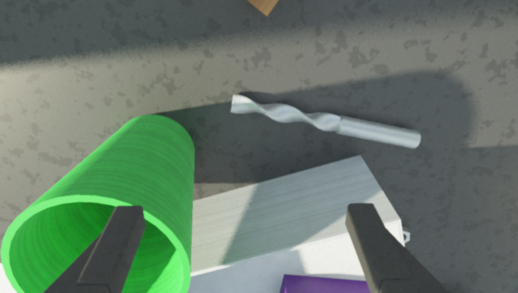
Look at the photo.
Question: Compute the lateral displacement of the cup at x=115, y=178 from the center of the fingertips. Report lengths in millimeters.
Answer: 54 left

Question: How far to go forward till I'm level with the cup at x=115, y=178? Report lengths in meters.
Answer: 0.035

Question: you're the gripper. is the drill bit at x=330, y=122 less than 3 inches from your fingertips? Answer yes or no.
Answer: No.

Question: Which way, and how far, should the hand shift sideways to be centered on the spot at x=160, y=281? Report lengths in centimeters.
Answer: 4.4 left

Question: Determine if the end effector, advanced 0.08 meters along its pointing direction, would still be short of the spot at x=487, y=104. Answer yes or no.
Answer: Yes.

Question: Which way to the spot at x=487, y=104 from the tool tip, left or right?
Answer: right

